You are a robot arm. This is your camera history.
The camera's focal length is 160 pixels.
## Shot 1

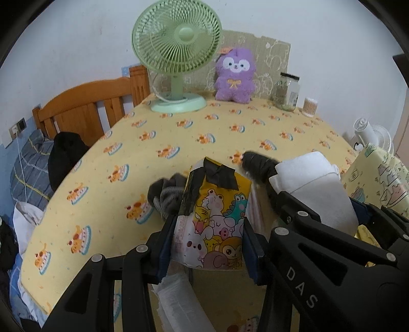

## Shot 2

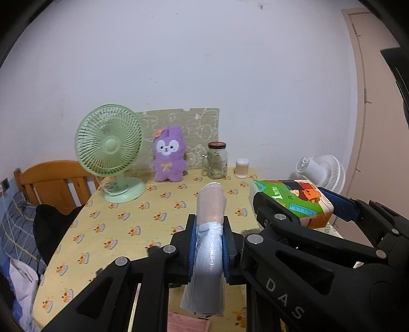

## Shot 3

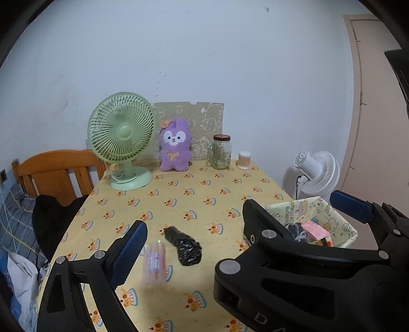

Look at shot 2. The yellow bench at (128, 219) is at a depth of 407 millimetres.
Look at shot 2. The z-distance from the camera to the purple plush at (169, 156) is 588 millimetres.
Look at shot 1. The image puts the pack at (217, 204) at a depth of 100 millimetres.
